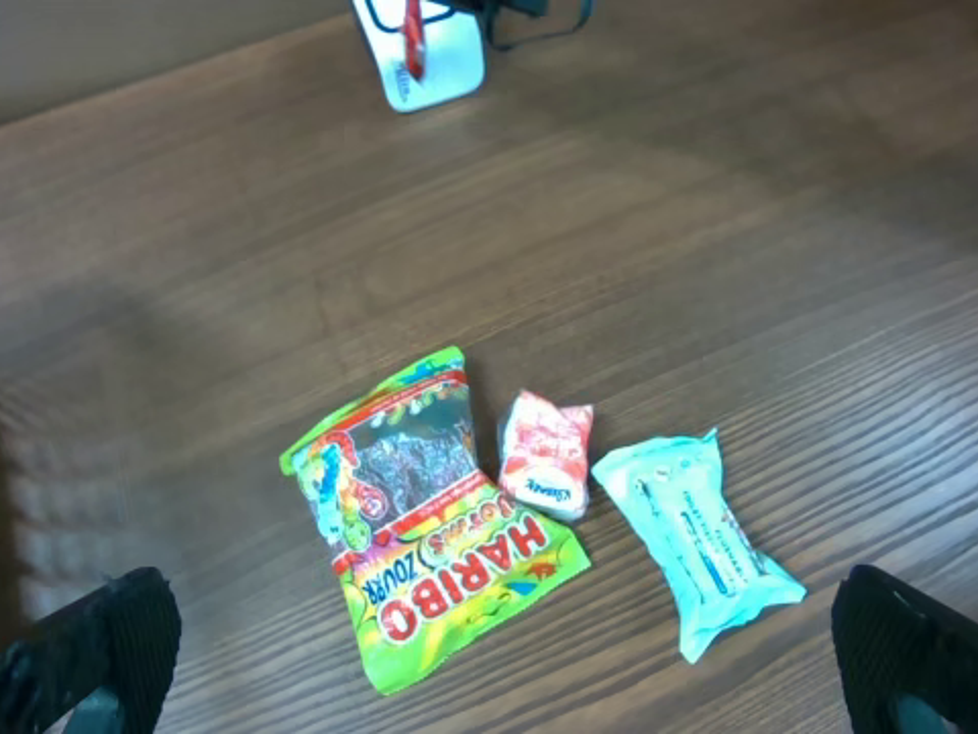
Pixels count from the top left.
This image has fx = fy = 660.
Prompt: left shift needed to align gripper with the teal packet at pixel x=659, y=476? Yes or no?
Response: No

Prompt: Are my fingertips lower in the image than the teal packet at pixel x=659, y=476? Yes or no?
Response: Yes.

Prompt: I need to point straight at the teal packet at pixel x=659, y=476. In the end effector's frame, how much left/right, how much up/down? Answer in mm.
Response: Right by 91 mm / down by 163 mm.

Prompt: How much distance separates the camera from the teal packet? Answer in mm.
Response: Roughly 401 mm.

